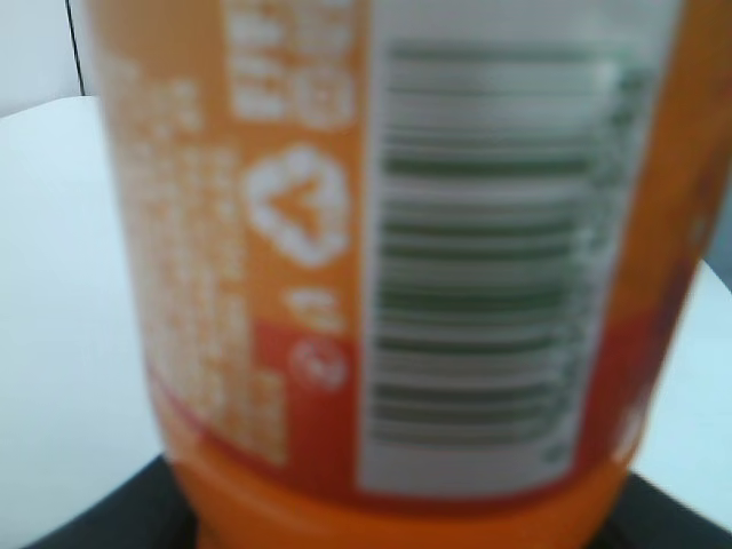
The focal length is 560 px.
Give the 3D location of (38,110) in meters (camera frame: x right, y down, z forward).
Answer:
(-0.319, -0.142, 0.552)

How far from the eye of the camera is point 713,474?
20.4cm

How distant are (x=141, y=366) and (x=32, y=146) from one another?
1.051ft

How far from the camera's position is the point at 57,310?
26.5 centimetres

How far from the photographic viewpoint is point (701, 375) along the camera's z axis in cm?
25.2

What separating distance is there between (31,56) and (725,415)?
2.178 ft

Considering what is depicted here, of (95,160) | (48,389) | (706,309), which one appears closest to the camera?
(48,389)

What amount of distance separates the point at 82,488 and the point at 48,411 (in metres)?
0.04

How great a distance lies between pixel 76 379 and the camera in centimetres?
22.5

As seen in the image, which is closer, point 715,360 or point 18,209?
point 715,360

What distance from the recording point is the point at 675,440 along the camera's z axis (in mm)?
218

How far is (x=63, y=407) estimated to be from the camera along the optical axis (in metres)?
0.21

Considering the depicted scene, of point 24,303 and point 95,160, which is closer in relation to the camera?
point 24,303

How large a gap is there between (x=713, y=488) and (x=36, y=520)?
222 mm

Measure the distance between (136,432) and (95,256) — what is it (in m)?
0.14

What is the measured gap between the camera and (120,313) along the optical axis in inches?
10.47

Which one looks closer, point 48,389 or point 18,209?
point 48,389

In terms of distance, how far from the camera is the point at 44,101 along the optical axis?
60.9 cm

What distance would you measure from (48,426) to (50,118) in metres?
0.42

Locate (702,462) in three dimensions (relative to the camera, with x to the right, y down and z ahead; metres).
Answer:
(0.124, 0.076, 0.209)

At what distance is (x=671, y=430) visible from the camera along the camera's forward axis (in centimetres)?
22.3

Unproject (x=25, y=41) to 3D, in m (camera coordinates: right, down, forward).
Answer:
(-0.346, -0.218, 0.577)

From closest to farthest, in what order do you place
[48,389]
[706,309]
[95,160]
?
[48,389] < [706,309] < [95,160]
